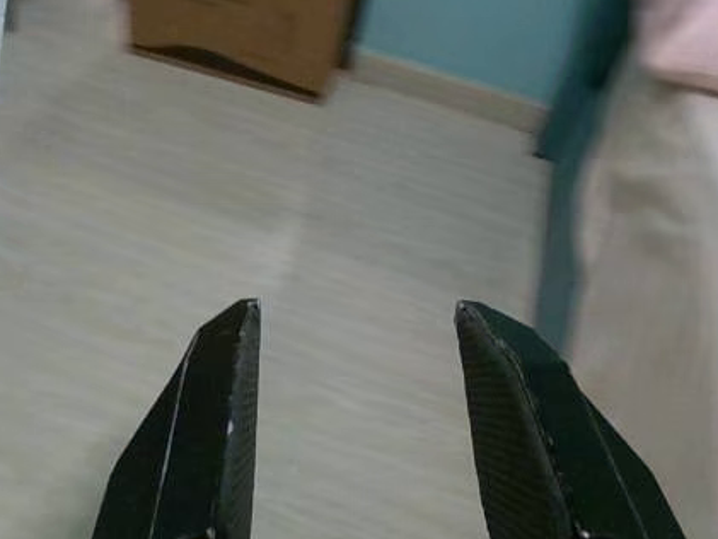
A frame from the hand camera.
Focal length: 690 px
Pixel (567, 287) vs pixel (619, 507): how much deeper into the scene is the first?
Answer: 0.849 m
